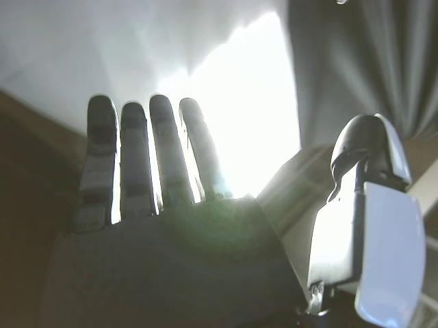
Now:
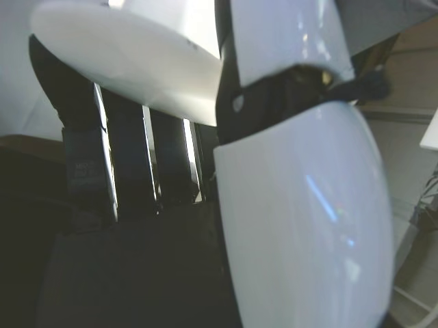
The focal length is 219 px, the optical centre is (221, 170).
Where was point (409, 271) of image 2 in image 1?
out of view
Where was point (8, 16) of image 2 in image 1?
[21, 0]
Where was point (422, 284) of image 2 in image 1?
out of view
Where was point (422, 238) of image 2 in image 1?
out of view
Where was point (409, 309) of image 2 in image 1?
out of view
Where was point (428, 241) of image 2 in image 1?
out of view
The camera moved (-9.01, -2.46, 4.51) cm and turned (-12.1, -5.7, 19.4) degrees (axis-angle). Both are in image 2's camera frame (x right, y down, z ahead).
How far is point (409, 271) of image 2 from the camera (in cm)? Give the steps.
Match in image 1: out of view, so can't triangulate
Estimated depth: about 115.4 cm
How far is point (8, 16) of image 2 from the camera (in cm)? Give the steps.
Match in image 1: (21, 0)
Lens distortion: too large to triangulate
Estimated depth: about 21.0 cm
